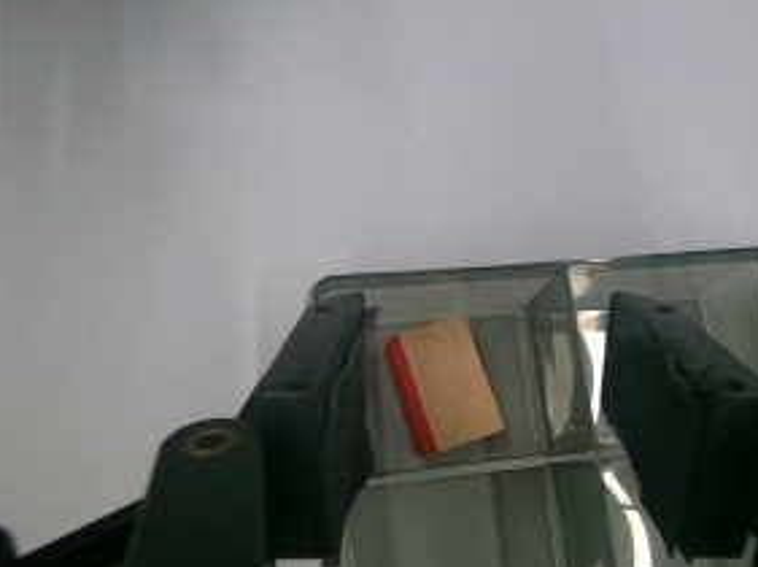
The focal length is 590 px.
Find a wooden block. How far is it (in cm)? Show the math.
Pixel: (451, 409)
Endpoints: (424, 324), (461, 443)
Span in the image = √((461 - 424)² + (443 - 324)²) = 125 px
True span ≈ 3.4 cm
Distance = focal length · true span / span in the image = 590 · 3.4 / 125 = 16.0 cm
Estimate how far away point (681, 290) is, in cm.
18.8
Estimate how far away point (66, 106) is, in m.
0.19
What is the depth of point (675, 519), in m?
0.08
